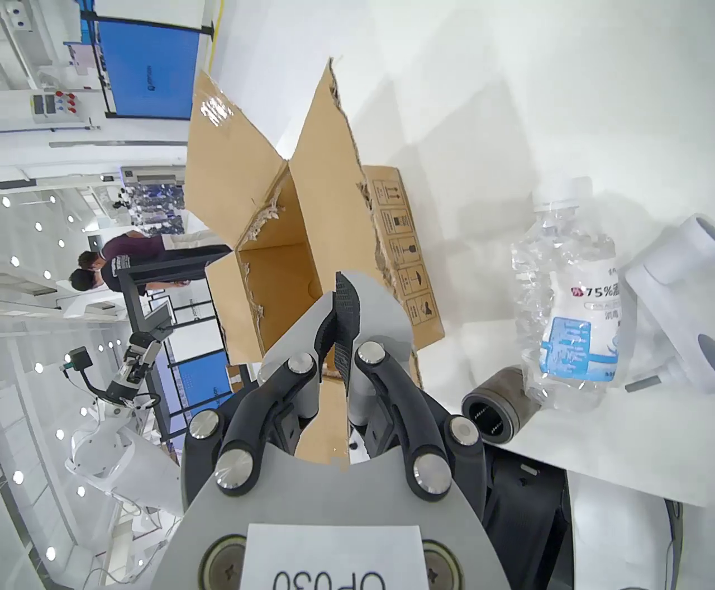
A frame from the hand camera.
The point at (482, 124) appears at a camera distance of 25.3 centimeters.
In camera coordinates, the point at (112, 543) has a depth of 448.2 centimeters.
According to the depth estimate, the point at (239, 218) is 40.3 centimeters from the camera.
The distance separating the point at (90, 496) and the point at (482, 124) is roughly 731.4 centimeters.
